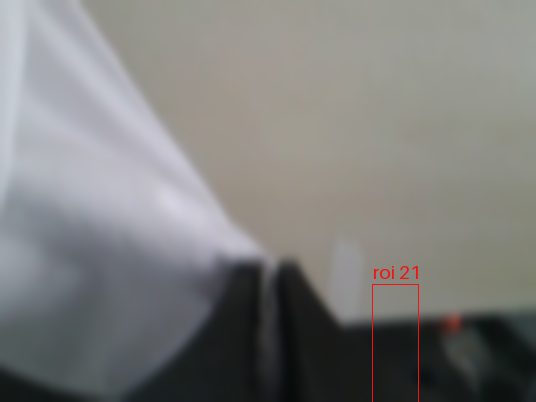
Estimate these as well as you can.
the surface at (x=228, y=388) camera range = 62 millimeters.
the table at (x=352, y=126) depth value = 211 millimeters.
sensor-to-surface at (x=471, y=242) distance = 250 millimeters.
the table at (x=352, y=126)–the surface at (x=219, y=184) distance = 74 millimeters.
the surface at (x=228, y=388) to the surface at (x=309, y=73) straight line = 161 millimeters.
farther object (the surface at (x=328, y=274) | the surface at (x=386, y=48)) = The surface at (x=328, y=274).
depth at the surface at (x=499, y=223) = 250 millimeters.
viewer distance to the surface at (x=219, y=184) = 206 millimeters.
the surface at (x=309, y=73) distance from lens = 197 millimeters.
